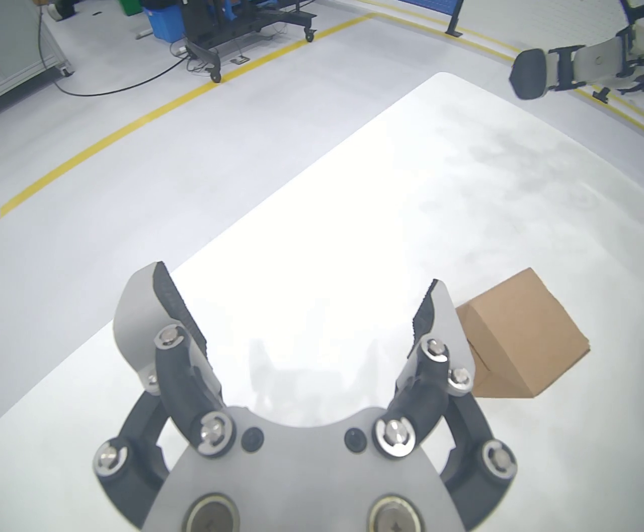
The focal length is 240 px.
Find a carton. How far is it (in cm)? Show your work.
Location: (523, 334)
Edge pixels: (488, 290), (543, 390)
Size in pixels = sqrt((543 - 488)**2 + (390 - 290)**2) = 114 px
Physical size ~ 8.2 cm
Distance = focal length * physical size / size in pixels = 240 * 8.2 / 114 = 17.3 cm
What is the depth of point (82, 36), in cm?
215.8
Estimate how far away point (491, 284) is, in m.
0.290
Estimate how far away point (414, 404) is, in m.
0.067
